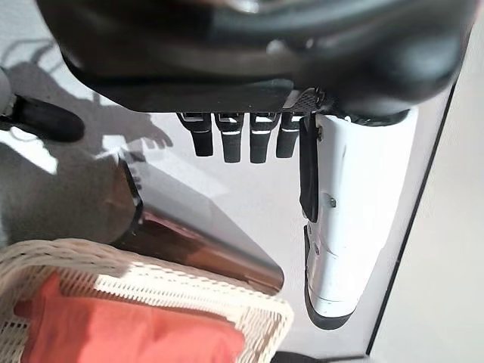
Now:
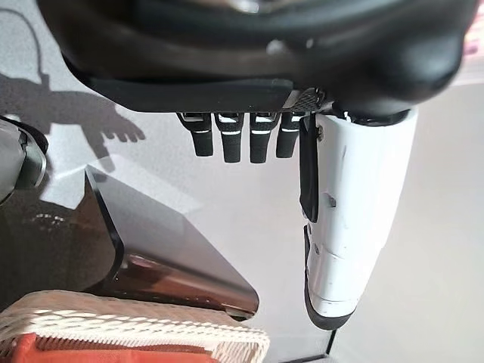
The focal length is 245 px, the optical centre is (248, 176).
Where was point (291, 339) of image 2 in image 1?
[327, 336]
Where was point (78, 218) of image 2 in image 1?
[113, 198]
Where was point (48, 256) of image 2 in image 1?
[87, 233]
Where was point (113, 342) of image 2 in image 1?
[134, 297]
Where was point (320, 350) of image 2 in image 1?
[358, 350]
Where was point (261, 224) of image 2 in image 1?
[291, 213]
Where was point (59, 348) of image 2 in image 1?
[82, 296]
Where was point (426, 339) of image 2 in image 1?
out of view
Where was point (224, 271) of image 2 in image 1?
[248, 246]
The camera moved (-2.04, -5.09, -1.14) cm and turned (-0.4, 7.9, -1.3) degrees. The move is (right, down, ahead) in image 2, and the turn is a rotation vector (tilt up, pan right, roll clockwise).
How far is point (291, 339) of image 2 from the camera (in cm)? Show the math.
In image 1: (327, 336)
Lens distortion: small
Without the rotation = (327, 336) rotated by (0.4, -7.9, 1.3) degrees = (287, 330)
Parallax in y = 330 - 339 = -9 px, too small to triangulate
Depth by eye: about 120.1 cm
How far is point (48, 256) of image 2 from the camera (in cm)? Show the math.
In image 1: (87, 233)
Lens distortion: small
Without the rotation = (87, 233) rotated by (0.4, -7.9, 1.3) degrees = (32, 233)
Parallax in y = 233 - 256 = -23 px
Pixels from centre = 233 - 176 = 57 px
Depth = (focal length * move down - pixels from centre * move ahead) / parallax = (245 * (-5.09) - 57 * (-1.14)) / (-23) = (-1247.05 - (-64.98)) / (-23) = -1182.07 / (-23) = 51.4 cm
